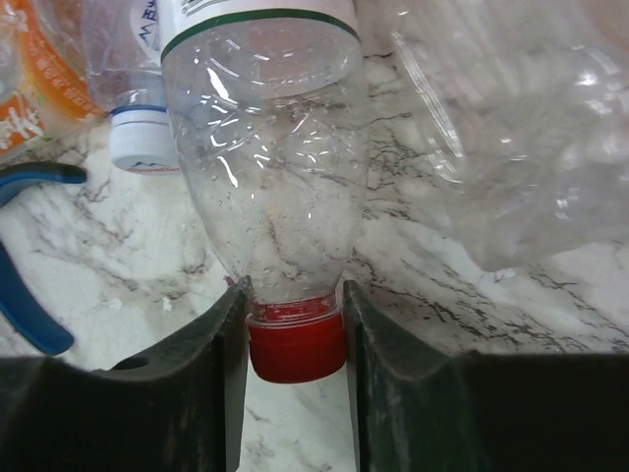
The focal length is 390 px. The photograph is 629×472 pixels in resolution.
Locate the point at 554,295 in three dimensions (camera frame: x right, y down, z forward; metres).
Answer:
(0.078, 0.019, 0.125)

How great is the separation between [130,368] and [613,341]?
0.14m

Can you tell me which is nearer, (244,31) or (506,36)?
(244,31)

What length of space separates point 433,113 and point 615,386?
11.9 centimetres

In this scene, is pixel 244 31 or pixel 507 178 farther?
pixel 507 178

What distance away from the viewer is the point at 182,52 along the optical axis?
106 mm

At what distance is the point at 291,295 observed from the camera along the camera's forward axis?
120 millimetres

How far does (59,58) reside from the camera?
0.553 feet

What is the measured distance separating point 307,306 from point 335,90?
6.5cm

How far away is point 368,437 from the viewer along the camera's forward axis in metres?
0.07

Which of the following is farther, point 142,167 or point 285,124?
point 142,167

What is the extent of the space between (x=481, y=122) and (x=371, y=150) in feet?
0.13

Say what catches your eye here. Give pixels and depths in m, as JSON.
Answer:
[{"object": "red-capped bottle", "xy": [265, 177], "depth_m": 0.107}]

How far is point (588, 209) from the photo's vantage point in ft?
0.39

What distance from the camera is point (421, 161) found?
0.457 ft

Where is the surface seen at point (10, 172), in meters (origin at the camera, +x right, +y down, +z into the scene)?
(-0.181, -0.039, 0.224)

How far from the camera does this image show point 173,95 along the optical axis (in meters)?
0.11

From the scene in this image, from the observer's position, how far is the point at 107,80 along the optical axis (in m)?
0.15
